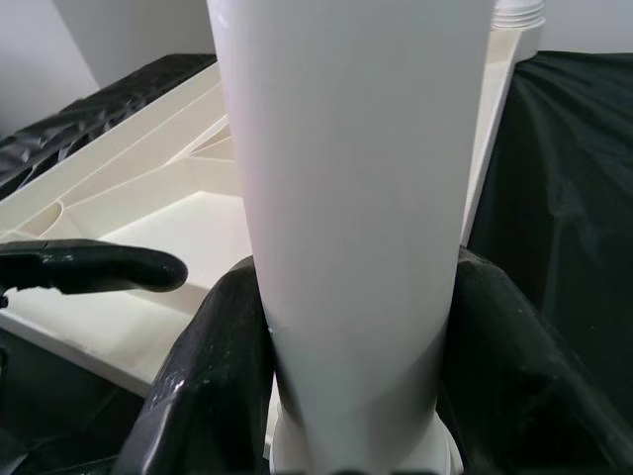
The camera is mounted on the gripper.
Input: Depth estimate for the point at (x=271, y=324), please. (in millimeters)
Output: ~69 millimeters
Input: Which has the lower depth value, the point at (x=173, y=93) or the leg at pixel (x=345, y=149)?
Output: The leg at pixel (x=345, y=149)
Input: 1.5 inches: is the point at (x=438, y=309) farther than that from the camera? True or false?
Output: True
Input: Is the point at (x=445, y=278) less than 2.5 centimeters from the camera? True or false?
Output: False
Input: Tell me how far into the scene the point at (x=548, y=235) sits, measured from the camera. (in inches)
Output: ~10 inches
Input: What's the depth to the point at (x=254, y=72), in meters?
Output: ~0.05 meters
